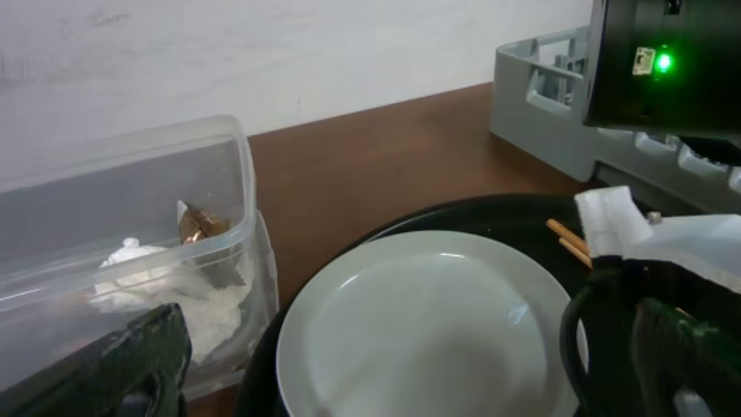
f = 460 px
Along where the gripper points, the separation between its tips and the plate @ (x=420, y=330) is 0.155 metres.
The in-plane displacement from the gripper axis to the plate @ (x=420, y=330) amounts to 0.005 metres right and 0.162 metres down.
